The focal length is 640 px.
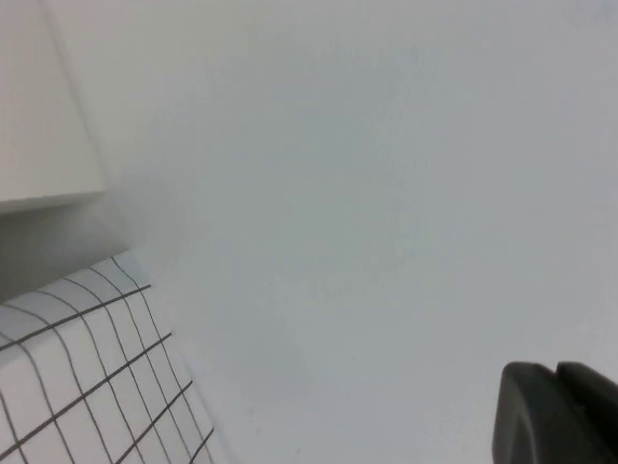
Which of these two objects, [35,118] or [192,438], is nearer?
[35,118]

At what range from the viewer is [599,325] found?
564 millimetres

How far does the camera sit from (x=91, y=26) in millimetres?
567

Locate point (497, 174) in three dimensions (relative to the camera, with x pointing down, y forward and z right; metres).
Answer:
(-0.049, 0.554, 0.160)

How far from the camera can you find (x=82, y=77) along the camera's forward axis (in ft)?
1.876

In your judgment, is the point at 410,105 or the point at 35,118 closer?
the point at 35,118

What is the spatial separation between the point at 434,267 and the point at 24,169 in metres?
0.338

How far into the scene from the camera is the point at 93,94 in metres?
0.573

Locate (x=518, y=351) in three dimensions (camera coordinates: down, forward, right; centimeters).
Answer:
(10.5, 57.3, 18.4)

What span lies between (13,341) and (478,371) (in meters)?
0.389

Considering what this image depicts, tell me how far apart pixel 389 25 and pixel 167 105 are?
0.203 m

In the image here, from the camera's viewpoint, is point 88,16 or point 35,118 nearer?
point 35,118

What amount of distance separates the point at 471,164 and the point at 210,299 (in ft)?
0.853

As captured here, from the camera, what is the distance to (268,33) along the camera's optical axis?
0.553 m

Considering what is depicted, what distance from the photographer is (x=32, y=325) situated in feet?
1.278

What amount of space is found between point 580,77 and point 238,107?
28.5 centimetres

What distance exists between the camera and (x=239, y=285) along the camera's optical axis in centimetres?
58.5

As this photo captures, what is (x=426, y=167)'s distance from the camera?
558 millimetres

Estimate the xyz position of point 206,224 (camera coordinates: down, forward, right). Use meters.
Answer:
(-0.006, 0.580, -0.092)

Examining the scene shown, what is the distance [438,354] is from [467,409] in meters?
0.057

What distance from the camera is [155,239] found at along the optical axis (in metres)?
0.584
